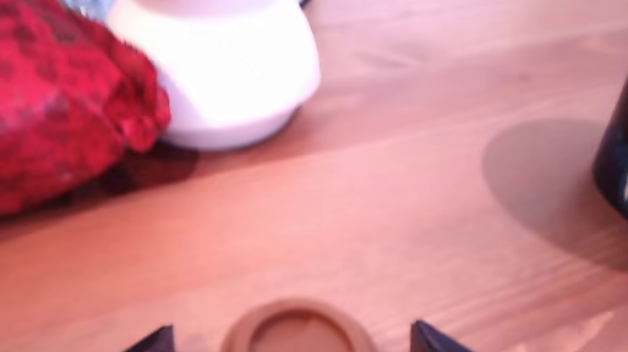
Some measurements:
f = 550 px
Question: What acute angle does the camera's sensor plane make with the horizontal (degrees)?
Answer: 51

